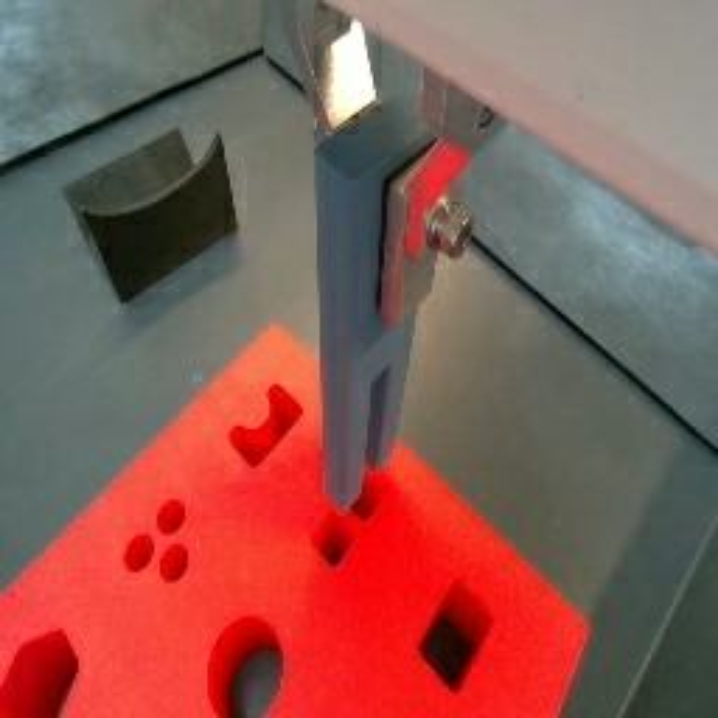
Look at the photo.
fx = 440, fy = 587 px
Measured from the camera, the board at pixel (309, 604) is 21.8 cm away.
Measured from the camera, the farther of pixel (548, 178) and pixel (256, 79) is pixel (256, 79).
Seen from the camera, the fixture at pixel (158, 214) lies at a depth of 36.7 cm.
Comparing how far pixel (150, 284) and pixel (688, 315) are from the camera, the farther is pixel (150, 284).
